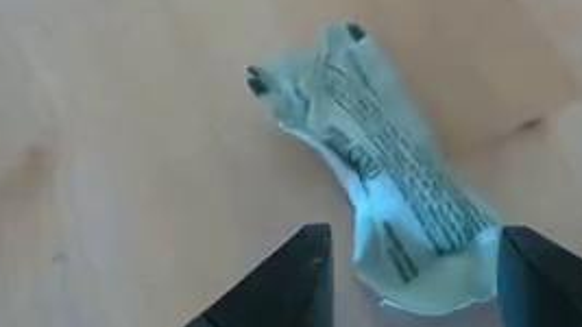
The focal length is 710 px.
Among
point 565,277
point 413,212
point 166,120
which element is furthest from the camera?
point 166,120

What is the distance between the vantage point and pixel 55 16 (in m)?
0.147

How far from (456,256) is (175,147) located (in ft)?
0.176

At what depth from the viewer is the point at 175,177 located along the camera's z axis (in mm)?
127

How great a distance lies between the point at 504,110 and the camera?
12.9 centimetres

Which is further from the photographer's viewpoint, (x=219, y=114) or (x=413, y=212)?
(x=219, y=114)

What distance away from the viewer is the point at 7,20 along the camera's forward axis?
0.481 ft

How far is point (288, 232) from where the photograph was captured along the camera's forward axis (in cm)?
12.1

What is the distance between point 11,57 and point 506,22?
9.8cm

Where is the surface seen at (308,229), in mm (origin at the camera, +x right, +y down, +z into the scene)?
(3, 10, 105)

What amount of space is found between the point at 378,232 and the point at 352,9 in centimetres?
5.2

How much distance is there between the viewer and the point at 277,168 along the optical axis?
126 mm

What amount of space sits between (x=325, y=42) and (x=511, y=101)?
0.121 feet

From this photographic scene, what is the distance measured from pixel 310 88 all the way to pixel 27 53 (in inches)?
2.35

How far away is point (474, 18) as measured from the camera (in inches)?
5.50

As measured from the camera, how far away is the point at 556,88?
0.131 metres

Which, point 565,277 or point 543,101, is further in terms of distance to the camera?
point 543,101

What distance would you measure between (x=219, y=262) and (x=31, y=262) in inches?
1.22

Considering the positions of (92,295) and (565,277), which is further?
(92,295)

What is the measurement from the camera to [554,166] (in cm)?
12.3

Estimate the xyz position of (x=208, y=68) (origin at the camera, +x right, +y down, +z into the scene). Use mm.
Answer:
(-16, -18, 138)

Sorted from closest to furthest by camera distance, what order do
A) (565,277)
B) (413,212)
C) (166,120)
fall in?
1. (565,277)
2. (413,212)
3. (166,120)

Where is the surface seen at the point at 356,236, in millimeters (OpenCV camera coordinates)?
(11, 12, 114)
